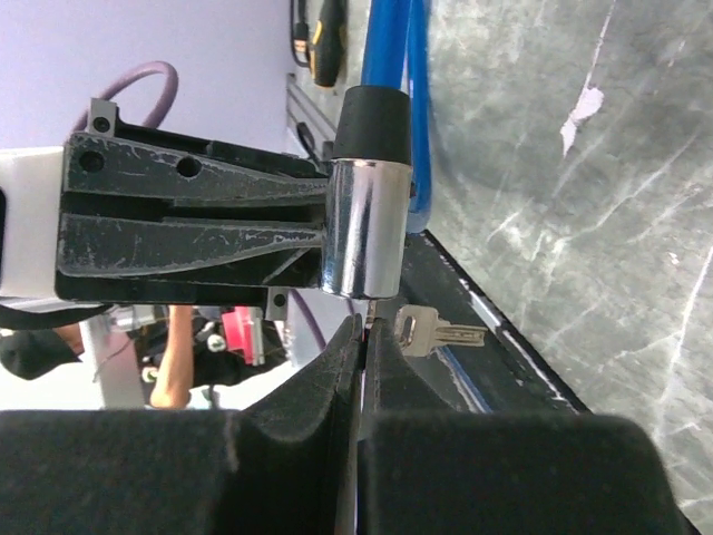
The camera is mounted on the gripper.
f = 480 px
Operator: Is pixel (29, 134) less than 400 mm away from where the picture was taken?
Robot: no
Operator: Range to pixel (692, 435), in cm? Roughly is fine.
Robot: 18 cm
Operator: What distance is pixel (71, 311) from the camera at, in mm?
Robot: 266 mm
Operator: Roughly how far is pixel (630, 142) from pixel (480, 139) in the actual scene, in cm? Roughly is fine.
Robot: 10 cm
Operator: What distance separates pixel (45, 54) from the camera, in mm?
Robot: 578 mm
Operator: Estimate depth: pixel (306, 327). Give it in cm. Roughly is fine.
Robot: 80 cm
